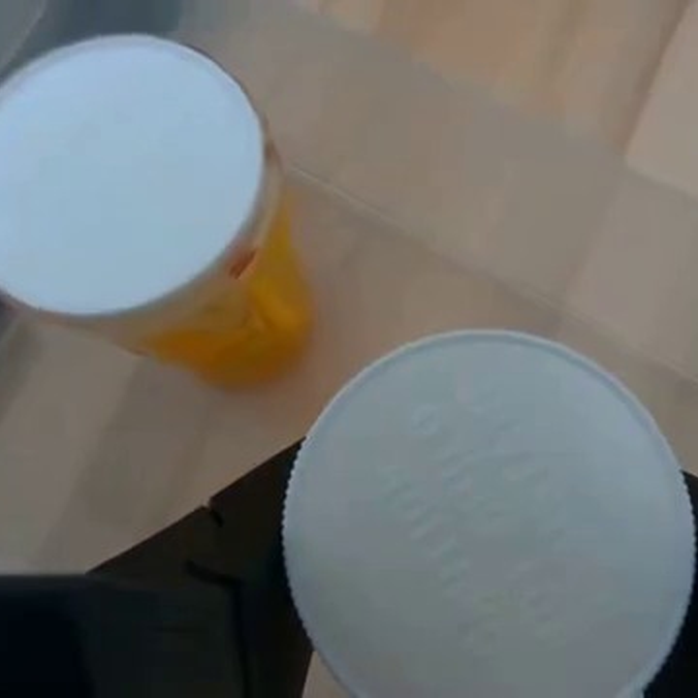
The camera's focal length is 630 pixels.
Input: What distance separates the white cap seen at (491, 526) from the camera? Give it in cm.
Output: 7.3 cm or so.
